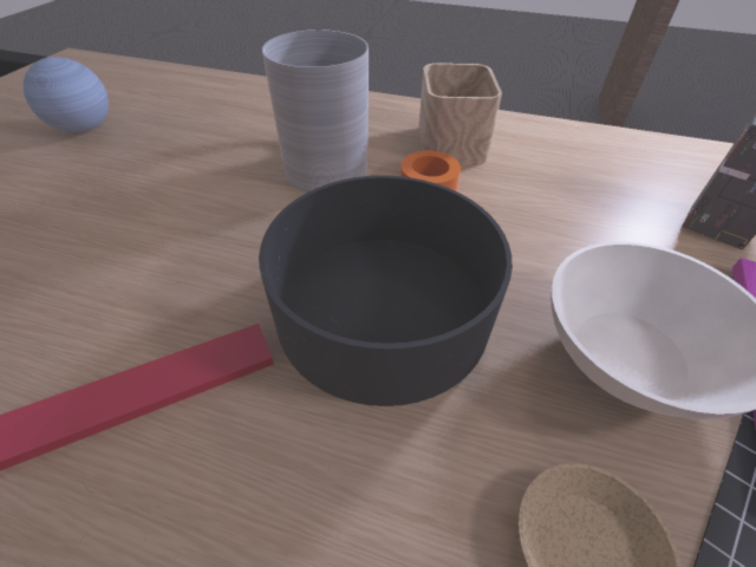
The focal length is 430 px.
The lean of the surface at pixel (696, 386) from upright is 44°.
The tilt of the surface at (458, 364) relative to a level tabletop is 89°.
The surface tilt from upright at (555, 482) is 41°.
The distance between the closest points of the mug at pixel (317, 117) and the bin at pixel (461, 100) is 5.3 cm.
